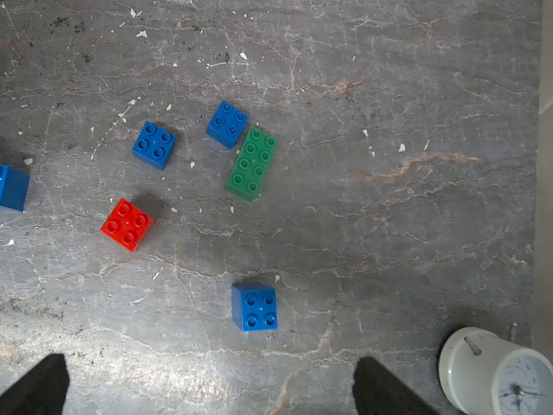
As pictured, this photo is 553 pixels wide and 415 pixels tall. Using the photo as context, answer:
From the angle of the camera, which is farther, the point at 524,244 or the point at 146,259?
the point at 524,244

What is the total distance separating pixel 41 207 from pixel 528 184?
0.554 meters

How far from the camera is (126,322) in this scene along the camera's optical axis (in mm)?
251

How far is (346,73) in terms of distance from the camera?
367 millimetres

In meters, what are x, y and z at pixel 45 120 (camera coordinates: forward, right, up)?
(0.244, -0.223, 0.079)

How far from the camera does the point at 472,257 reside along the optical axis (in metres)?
0.393

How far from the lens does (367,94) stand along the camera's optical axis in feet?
1.225

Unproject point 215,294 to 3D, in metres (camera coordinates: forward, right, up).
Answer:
(0.283, -0.062, -0.080)

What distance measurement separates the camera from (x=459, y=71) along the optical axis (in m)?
0.424

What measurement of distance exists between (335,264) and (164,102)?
0.786ft

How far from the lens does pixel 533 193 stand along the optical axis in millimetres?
435

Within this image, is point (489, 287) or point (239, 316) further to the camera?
point (489, 287)

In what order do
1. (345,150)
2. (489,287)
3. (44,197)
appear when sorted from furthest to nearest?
1. (489,287)
2. (345,150)
3. (44,197)

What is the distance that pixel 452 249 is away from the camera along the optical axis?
385 mm

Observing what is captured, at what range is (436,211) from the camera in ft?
1.260

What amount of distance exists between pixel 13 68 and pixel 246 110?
0.237 meters

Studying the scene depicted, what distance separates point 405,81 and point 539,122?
0.703 feet
